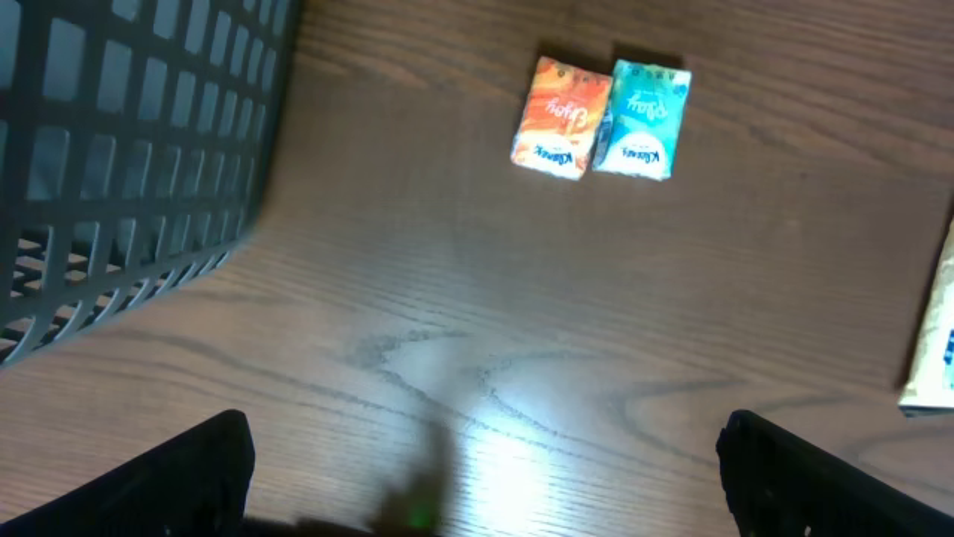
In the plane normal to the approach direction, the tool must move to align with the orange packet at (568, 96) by 5.9 cm to the right and 3.3 cm up.
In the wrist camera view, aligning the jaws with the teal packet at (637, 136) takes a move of 10.5 cm to the right and 0.9 cm up.
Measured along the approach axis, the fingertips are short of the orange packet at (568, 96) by 27.8 cm.
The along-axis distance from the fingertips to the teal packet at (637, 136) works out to 26.2 cm.
